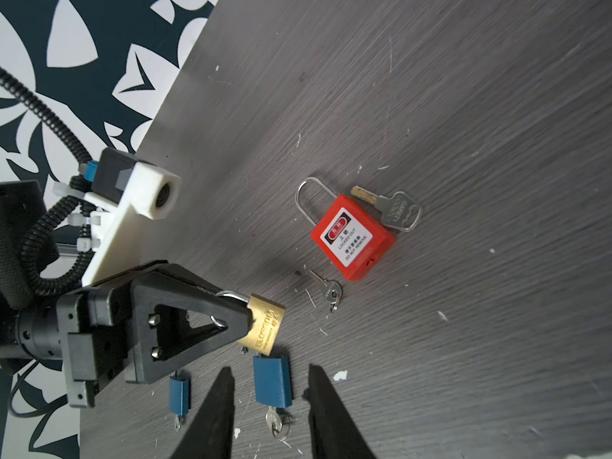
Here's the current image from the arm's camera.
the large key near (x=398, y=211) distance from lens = 18.4 centimetres
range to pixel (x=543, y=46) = 15.6 centimetres
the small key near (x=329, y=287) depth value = 20.6 centimetres
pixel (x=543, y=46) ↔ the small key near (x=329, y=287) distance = 17.8 centimetres
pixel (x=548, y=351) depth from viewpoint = 13.8 centimetres
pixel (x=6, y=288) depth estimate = 14.4 centimetres
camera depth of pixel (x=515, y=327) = 14.5 centimetres
